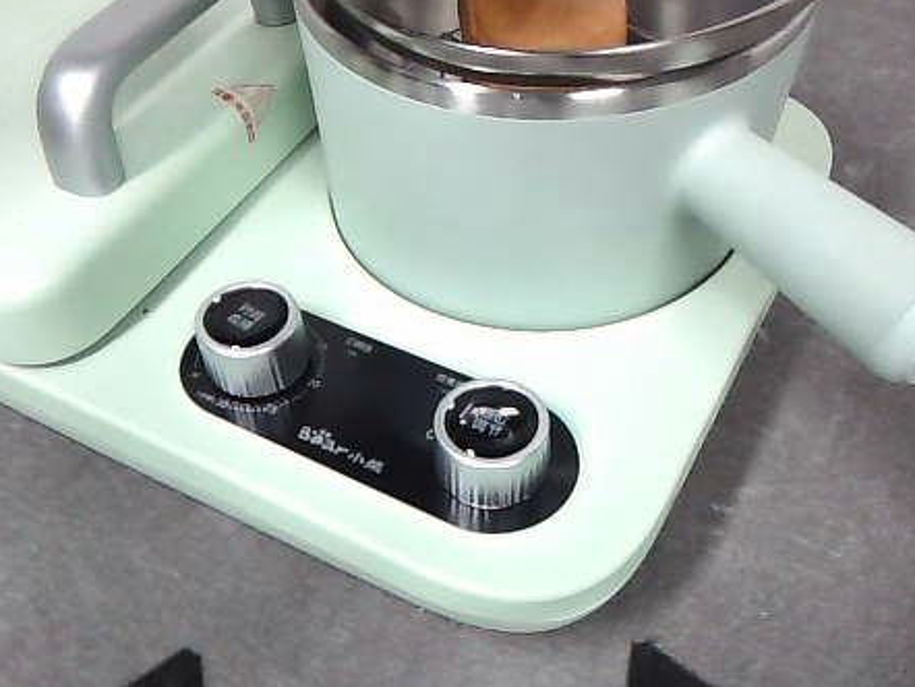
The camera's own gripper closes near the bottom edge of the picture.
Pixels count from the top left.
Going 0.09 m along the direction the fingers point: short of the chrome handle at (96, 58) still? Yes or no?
yes
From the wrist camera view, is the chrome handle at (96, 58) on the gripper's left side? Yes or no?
yes
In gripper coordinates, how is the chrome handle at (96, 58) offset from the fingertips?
0.097 m to the left, 0.081 m up and 0.209 m forward
